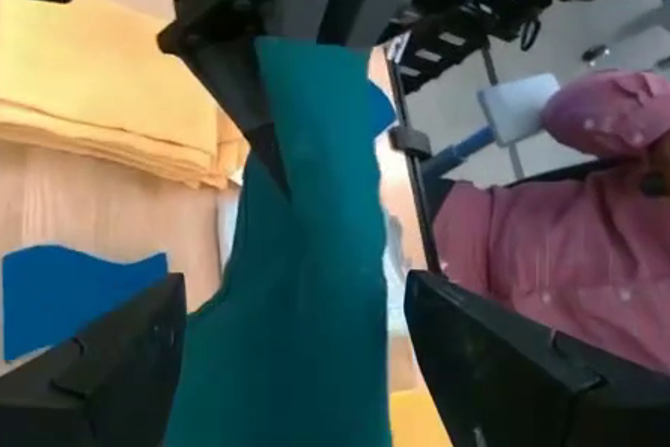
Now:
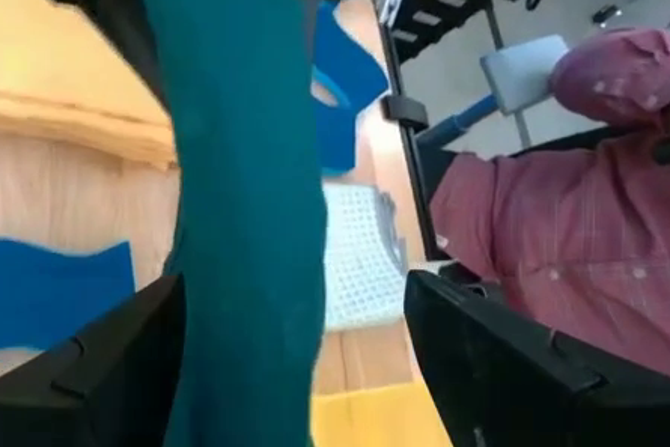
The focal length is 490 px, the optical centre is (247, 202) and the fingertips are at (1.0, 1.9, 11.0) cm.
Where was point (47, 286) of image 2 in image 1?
[94, 289]
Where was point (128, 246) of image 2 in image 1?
[165, 256]
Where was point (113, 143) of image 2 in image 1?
[152, 163]
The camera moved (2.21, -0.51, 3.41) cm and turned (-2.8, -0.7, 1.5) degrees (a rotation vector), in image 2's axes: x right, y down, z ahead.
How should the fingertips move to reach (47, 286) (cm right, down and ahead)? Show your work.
Same point in image 1: (94, 289)
Lens distortion: small
Without the rotation = (94, 289) rotated by (2.8, 0.7, -1.5) degrees = (104, 268)
Shift in x = 104 - 47 = 57 px
Pixels from centre = 104 - 247 = -143 px
Depth = (focal length * move right - pixels from centre * move ahead) / shift = (490 * 2.21 - (-143) * 3.41) / 57 = (1082.9 - (-487.63)) / 57 = 1570.53 / 57 = 27.6 cm
Right of the camera = (x - centre x) * depth / focal length = (47 - 247) * 27.6 / 490 = -11.3 cm
Down from the camera = (y - centre y) * depth / focal length = (286 - 202) * 27.6 / 490 = 4.7 cm
Offset = (right, down, depth) - fingertips = (-11.3, 4.7, 27.6) - (1.0, 1.9, 11.0) = (-12.3, 2.8, 16.6) cm
If I closed now, would that point be between the fingertips? no
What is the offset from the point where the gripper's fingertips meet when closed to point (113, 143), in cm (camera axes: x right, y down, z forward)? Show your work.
Same point in image 1: (152, 163)
Lens distortion: small
Without the rotation = (152, 163) rotated by (2.8, 0.7, -1.5) degrees = (156, 141)
Shift in x = 156 - 113 = 43 px
Pixels from centre = 156 - 247 = -91 px
Depth = (focal length * move right - pixels from centre * move ahead) / shift = (490 * 2.21 - (-91) * 3.41) / 43 = (1082.9 - (-310.31)) / 43 = 1393.21 / 43 = 32.4 cm
Right of the camera = (x - centre x) * depth / focal length = (113 - 247) * 32.4 / 490 = -8.9 cm
Down from the camera = (y - centre y) * depth / focal length = (143 - 202) * 32.4 / 490 = -3.9 cm
Offset = (right, down, depth) - fingertips = (-8.9, -3.9, 32.4) - (1.0, 1.9, 11.0) = (-9.9, -5.8, 21.4) cm
If I closed now, would that point be between the fingertips? no
